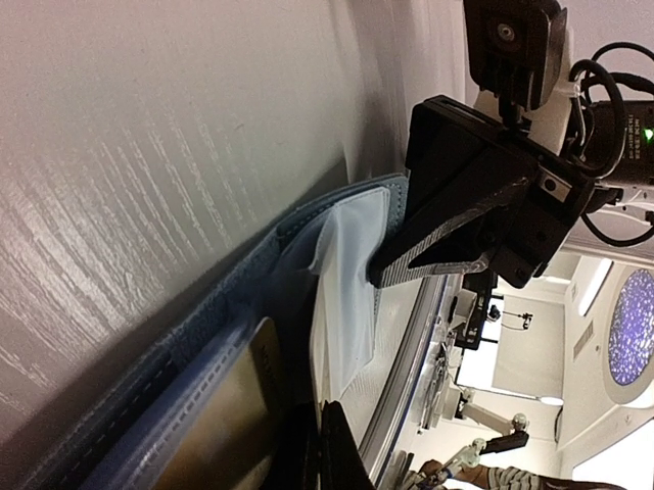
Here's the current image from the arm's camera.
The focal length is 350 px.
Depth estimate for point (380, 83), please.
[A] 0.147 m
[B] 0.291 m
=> [A]
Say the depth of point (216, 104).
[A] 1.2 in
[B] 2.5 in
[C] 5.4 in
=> [B]
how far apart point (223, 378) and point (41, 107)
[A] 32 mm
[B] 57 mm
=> [B]
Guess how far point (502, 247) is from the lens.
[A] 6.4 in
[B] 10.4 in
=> [A]
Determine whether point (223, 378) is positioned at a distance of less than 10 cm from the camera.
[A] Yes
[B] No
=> [A]
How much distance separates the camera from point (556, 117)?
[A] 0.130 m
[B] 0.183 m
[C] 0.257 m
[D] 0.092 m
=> [A]
